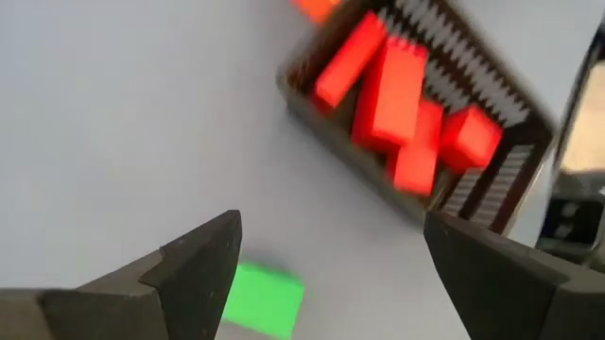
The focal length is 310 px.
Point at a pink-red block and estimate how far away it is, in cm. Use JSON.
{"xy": [471, 135], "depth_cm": 20.4}
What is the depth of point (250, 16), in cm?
19.6
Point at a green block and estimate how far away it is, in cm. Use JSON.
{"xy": [266, 293], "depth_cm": 16.8}
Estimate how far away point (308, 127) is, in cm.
20.0
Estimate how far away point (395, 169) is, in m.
0.20
